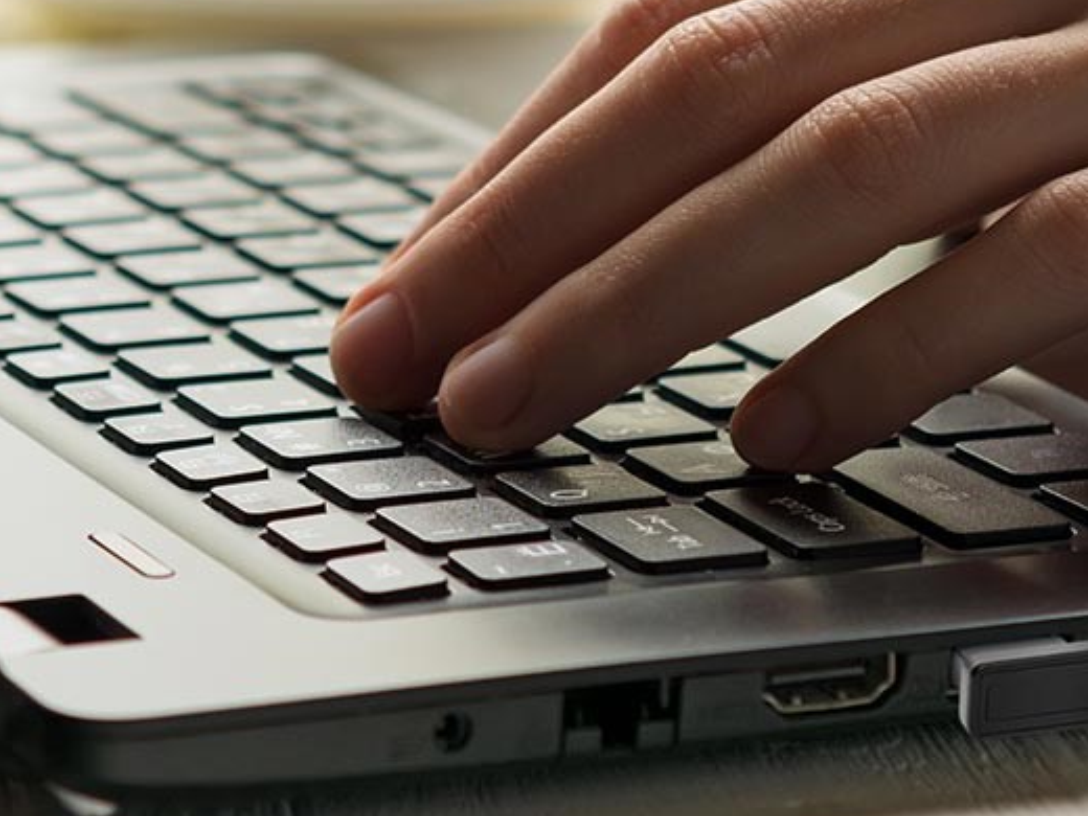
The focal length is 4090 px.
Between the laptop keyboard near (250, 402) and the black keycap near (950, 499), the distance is 76 millimetres.
